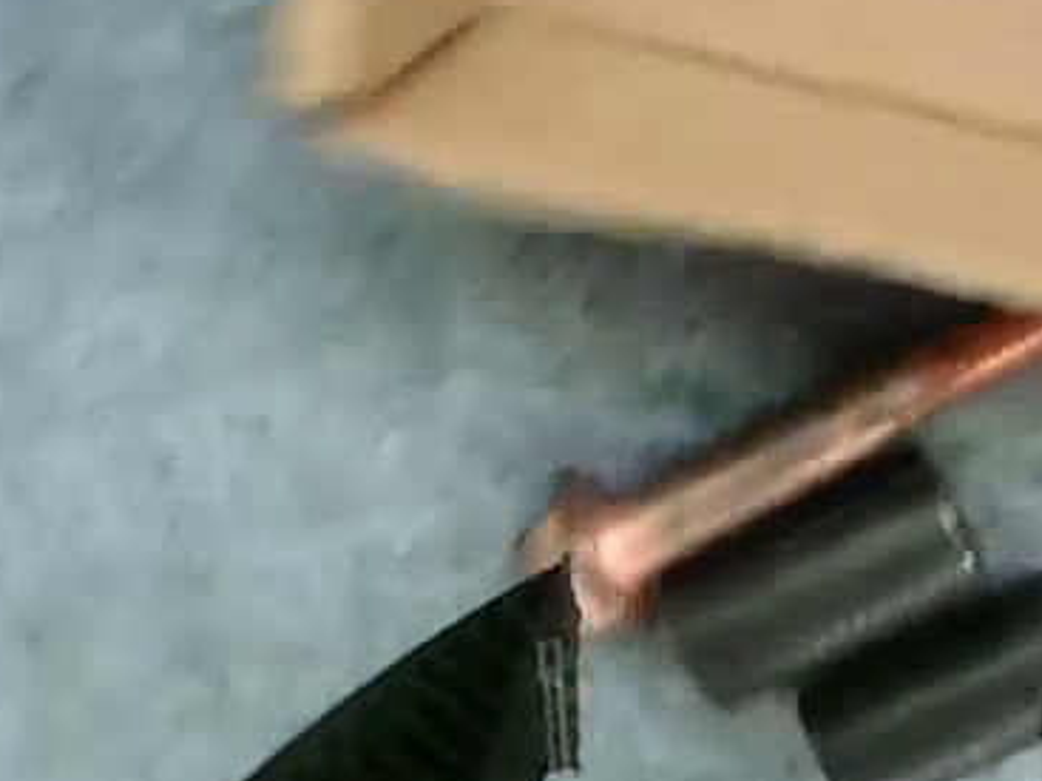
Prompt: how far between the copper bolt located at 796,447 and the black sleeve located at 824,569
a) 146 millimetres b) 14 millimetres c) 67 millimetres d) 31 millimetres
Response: b

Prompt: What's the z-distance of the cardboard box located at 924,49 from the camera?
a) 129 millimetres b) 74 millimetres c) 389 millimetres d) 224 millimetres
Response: a

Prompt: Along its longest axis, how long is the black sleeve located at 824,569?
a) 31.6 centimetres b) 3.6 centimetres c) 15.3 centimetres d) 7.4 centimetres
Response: b

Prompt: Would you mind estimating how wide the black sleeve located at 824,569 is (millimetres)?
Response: 17 millimetres.

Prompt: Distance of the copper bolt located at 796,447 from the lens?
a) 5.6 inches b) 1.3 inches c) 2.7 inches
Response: a

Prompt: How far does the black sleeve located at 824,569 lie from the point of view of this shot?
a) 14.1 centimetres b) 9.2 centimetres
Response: a

